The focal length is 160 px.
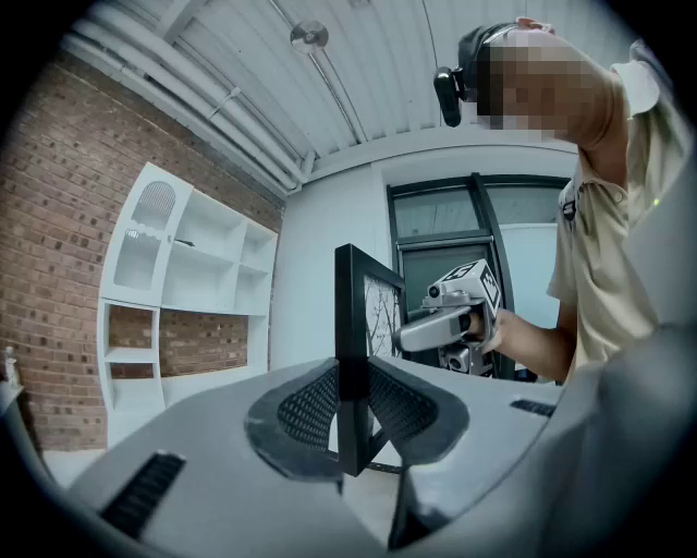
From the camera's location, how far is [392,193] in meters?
1.747

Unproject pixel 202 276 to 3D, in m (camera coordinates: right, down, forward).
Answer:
(-1.003, -0.013, 0.897)

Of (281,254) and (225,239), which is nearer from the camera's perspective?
(225,239)

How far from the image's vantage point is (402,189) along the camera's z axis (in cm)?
168.7

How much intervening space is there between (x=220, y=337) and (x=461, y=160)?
105.19 inches

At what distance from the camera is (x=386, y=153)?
1.354m

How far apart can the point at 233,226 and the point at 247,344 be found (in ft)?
3.107

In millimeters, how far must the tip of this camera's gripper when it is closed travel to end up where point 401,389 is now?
41

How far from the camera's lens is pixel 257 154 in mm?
1085

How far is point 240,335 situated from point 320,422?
150.2 centimetres

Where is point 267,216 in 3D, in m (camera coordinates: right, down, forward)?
(-0.881, -0.662, 1.592)

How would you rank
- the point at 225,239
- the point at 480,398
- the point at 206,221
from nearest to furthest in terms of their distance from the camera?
the point at 480,398 → the point at 206,221 → the point at 225,239

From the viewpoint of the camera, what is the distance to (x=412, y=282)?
57.50 inches

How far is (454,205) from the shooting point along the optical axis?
1.538 metres

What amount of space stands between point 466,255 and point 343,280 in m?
1.627

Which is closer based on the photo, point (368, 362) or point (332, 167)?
point (368, 362)

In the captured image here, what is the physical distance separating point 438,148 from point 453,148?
15.7 centimetres

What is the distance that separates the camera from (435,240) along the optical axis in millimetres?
1389

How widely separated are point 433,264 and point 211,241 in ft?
5.997

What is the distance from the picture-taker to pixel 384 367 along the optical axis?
9.4 cm

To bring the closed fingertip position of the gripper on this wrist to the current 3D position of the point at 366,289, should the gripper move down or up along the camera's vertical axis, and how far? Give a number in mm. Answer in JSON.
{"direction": "up", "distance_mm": 45}

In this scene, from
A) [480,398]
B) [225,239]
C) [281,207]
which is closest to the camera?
[480,398]

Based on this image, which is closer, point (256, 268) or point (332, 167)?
point (256, 268)

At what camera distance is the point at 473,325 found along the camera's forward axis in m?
0.180

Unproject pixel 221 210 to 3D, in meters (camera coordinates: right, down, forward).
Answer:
(-0.838, -0.441, 0.873)

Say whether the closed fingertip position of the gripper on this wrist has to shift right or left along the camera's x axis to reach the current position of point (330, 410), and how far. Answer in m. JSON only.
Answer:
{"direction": "left", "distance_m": 0.021}

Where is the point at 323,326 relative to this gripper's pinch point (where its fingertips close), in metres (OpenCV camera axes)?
(-0.226, 0.353, 1.234)
